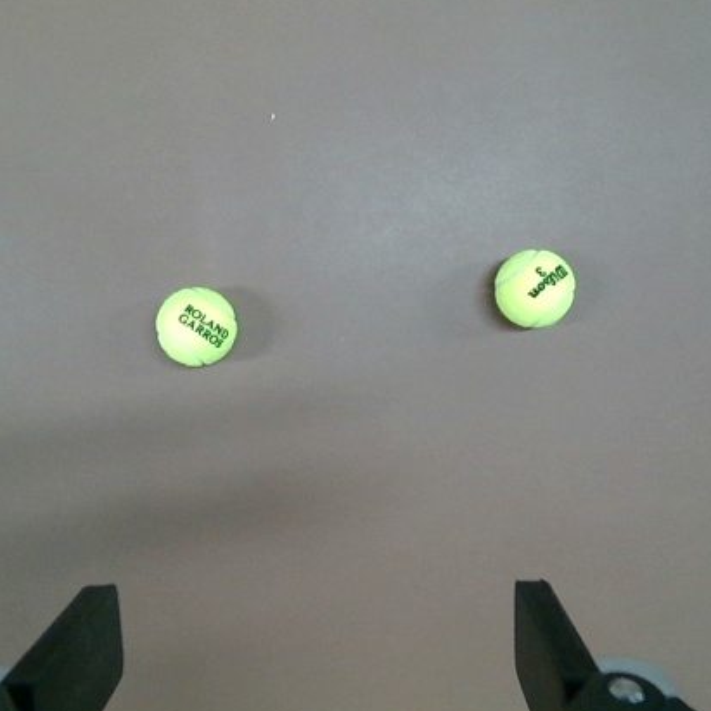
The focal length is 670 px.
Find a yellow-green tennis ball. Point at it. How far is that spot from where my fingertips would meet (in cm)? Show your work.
Where the fingertips would meet: pixel (317, 594), depth: about 16.4 cm
Yellow-green tennis ball: pixel (194, 322), depth: about 55.4 cm
Ahead = object depth - fingertip depth = 55.4 - 16.4 = 39.0 cm
Right of the fingertips: about -12.8 cm
Down from the fingertips: about -8.3 cm
Total distance = sqrt(ahead^2 + right^2 + down^2) = sqrt(39.0^2 + (-12.8)^2 + (-8.3)^2) = 41.9 cm
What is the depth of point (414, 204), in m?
0.611
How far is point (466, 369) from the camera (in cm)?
62.6
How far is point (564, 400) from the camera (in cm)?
63.2
